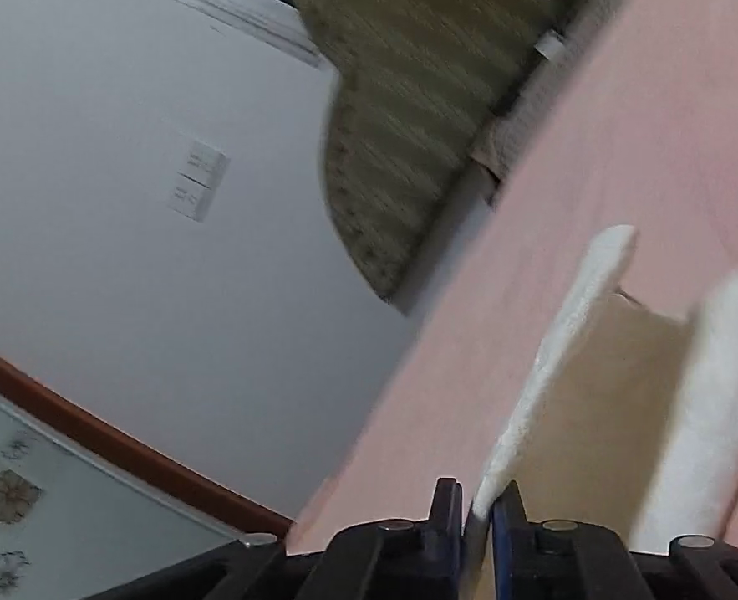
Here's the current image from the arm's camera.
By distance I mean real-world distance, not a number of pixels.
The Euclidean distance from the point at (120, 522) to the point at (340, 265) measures 93.6cm.
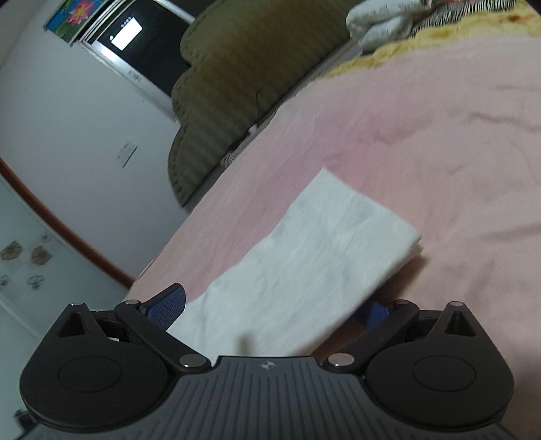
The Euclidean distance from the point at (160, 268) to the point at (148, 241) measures 118.3cm.
